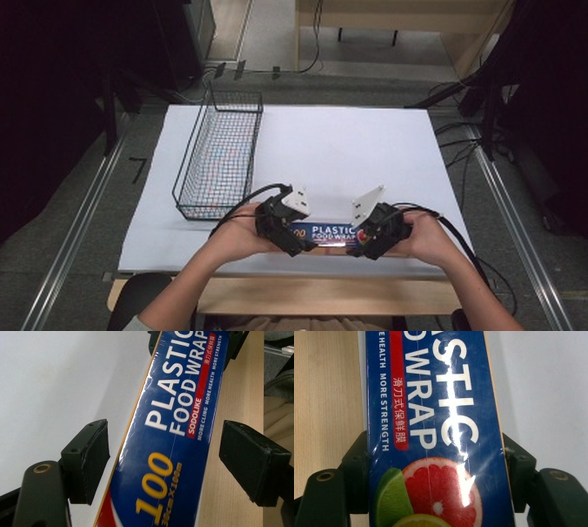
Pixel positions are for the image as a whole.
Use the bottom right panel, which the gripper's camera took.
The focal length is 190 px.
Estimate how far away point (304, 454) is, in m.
0.173
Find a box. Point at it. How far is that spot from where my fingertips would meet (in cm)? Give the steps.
Where the fingertips would meet: pixel (434, 446), depth ≈ 11.2 cm
Box: pixel (436, 440), depth ≈ 6.2 cm
Forward = object depth - fingertip depth = 6.2 - 11.2 = -5.0 cm
Right of the fingertips ≈ -0.3 cm
Down from the fingertips ≈ -0.5 cm
Distance = √(forward² + right² + down²) = √((-5.0)² + (-0.3)² + (-0.5)²) = 5.0 cm
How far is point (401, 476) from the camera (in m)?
0.061
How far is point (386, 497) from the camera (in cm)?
6.0
